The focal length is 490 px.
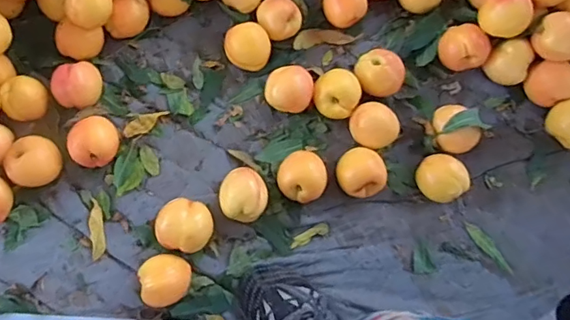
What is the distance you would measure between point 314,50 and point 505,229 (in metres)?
0.362

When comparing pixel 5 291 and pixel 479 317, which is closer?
pixel 5 291

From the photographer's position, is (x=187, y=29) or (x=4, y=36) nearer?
(x=4, y=36)

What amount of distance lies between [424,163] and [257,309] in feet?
0.967

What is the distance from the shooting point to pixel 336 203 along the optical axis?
2.276 ft

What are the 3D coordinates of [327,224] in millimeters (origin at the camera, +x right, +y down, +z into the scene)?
(56, 86, 690)

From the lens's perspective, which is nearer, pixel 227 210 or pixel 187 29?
pixel 227 210

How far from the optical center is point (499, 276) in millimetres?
700

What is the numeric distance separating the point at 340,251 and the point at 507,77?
0.342 m

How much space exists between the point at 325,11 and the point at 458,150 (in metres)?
0.268

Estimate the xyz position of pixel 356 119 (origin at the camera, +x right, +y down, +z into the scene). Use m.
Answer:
(0.095, -0.056, 0.681)

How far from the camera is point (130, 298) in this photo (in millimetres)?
651

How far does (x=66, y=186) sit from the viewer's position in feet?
2.157

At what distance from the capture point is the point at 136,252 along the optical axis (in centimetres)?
65.5

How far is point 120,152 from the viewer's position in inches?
25.97

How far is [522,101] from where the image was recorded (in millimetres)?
733

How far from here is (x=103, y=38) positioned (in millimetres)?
672

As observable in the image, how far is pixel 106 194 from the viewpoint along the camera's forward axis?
2.169ft

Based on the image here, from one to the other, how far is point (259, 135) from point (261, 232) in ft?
0.442

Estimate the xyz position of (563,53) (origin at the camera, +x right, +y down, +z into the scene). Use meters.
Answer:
(0.361, -0.141, 0.672)

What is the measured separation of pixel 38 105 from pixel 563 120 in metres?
0.715
